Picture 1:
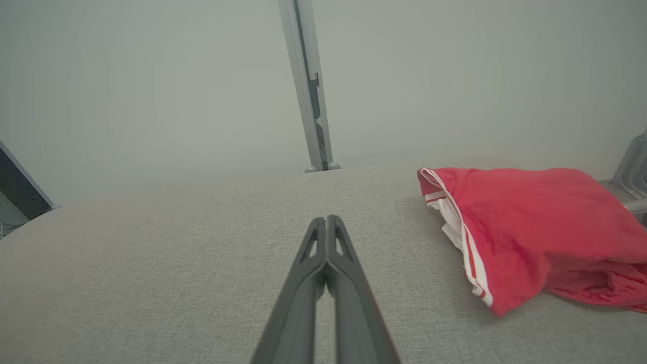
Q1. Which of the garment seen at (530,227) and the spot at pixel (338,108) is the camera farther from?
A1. the spot at pixel (338,108)

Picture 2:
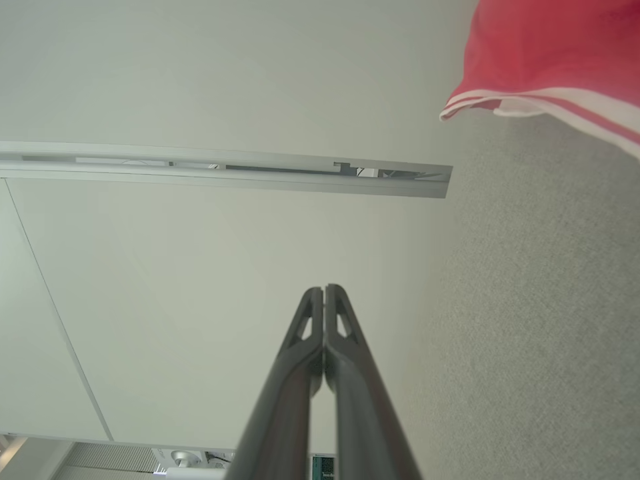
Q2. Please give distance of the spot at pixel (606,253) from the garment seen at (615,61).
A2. Straight line: 3.6 inches.

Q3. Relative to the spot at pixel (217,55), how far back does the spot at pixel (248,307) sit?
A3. Around 9.4 inches deeper.

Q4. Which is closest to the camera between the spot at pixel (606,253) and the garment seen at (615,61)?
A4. The garment seen at (615,61) is closest.

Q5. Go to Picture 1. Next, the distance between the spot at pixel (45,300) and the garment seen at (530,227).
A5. 22.5 inches or so.

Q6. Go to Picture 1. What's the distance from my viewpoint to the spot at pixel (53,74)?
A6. The spot at pixel (53,74) sits about 25.5 inches away.

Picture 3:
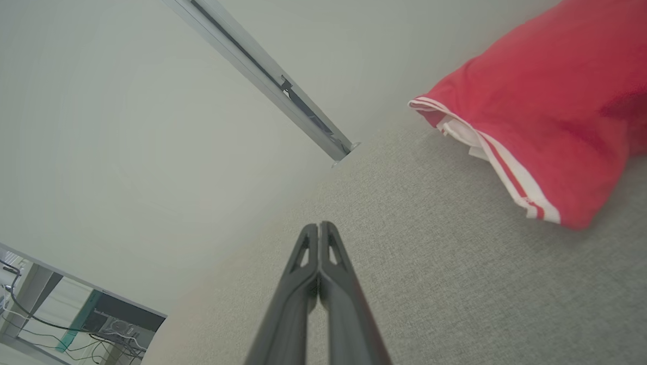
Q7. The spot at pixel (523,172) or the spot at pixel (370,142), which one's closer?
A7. Closer: the spot at pixel (523,172)

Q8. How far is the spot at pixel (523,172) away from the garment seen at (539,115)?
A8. 1.5 inches

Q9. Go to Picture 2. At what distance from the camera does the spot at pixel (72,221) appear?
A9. Somewhere near 32.0 inches.

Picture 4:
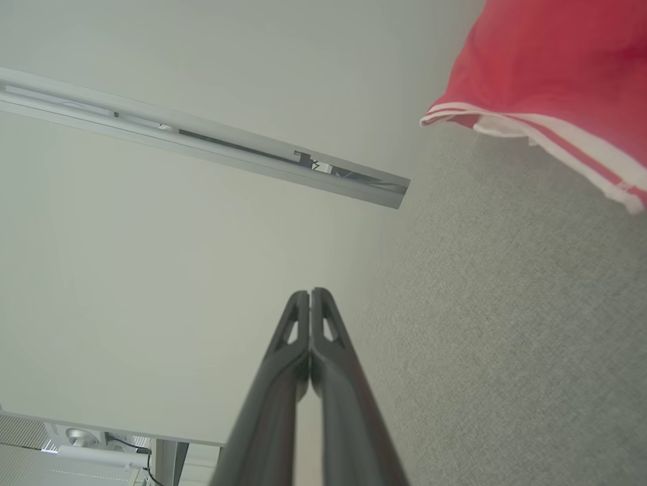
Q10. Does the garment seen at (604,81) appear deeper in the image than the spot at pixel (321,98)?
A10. No

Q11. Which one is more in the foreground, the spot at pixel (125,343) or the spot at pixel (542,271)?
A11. Pretty sure it's the spot at pixel (542,271).

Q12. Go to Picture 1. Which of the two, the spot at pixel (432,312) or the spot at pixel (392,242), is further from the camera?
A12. The spot at pixel (392,242) is the farther one.

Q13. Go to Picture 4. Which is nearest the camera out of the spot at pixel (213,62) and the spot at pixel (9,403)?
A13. That's the spot at pixel (213,62).

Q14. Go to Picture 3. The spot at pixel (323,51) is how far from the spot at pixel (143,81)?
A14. Approximately 17.7 inches.

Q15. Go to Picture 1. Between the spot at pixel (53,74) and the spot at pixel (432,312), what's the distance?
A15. Estimated: 41.3 inches.

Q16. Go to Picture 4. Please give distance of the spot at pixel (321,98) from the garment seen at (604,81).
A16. Somewhere around 22.6 inches.

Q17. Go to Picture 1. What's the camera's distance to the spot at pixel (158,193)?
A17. About 20.6 inches from the camera.

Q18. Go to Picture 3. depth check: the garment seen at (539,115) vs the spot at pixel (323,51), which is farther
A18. The spot at pixel (323,51) is deeper.

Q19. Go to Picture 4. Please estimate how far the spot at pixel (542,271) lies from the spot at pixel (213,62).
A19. They're about 25.7 inches apart.

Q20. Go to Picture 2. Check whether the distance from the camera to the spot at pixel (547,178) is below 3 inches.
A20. No

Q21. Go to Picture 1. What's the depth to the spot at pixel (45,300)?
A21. Approximately 12.2 inches.

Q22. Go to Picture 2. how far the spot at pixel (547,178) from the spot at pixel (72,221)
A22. Close to 38.3 inches.

